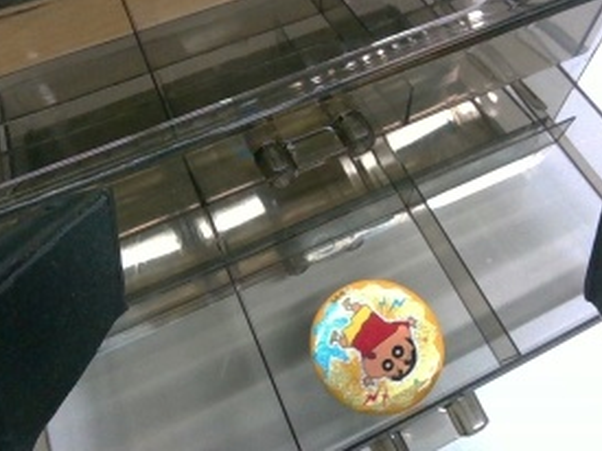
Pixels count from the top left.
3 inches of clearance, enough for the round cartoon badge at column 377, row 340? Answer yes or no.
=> yes
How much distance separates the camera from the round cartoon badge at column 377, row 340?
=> around 6.1 inches
